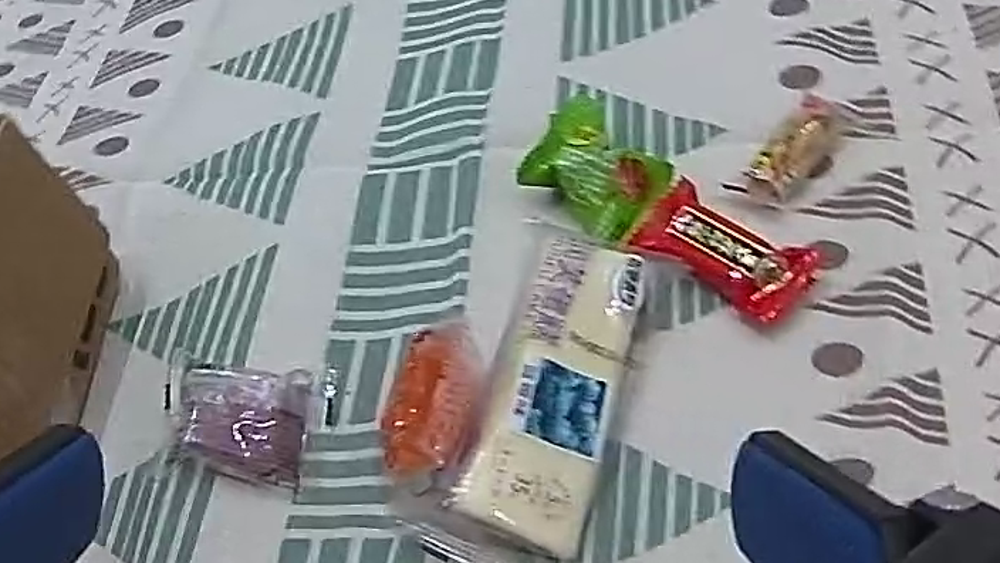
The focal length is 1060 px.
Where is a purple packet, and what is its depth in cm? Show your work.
Position in the image: (245, 421)
Edge pixels: (173, 411), (308, 432)
Span in pixels = √((308 − 173)² + (432 − 411)²) = 137 px
True span ≈ 4.8 cm
Distance = focal length × true span / span in pixels = 1060 × 4.8 / 137 = 37.1 cm
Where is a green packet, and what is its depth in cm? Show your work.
Position in the image: (585, 158)
Edge pixels: (546, 130), (644, 215)
Span in pixels = √((644 − 546)² + (215 − 130)²) = 130 px
True span ≈ 5.0 cm
Distance = focal length × true span / span in pixels = 1060 × 5.0 / 130 = 40.8 cm
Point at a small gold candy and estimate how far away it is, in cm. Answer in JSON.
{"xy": [799, 144], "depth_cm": 39.1}
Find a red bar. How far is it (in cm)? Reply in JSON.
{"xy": [727, 250], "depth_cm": 36.7}
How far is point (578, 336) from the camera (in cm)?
34.5
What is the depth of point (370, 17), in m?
0.537
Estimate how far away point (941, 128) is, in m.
0.393
